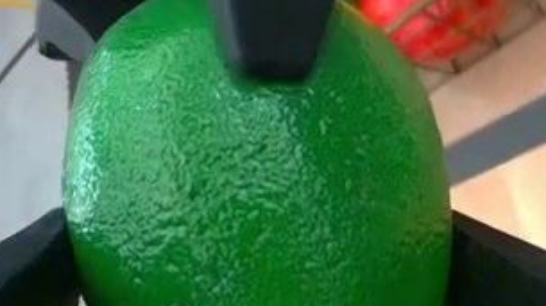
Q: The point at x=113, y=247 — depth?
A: Estimated at 84 millimeters.
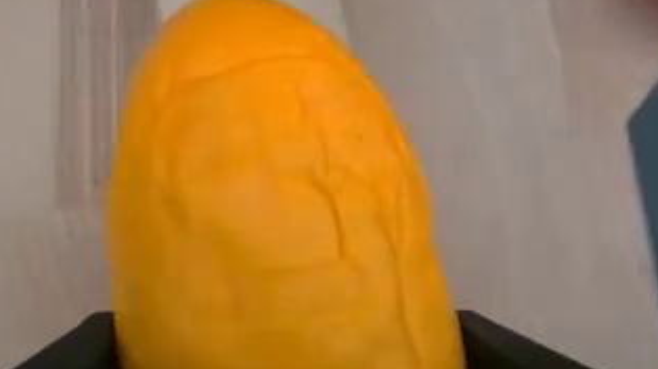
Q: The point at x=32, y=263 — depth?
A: Estimated at 146 millimeters.
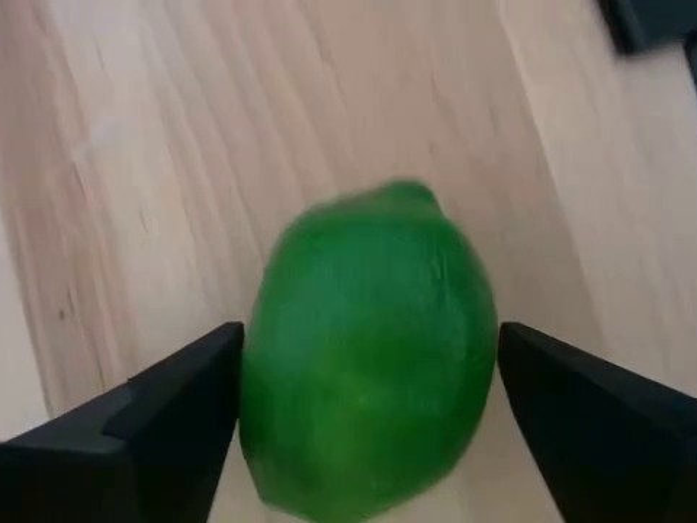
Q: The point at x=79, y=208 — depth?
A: Estimated at 118 millimeters.
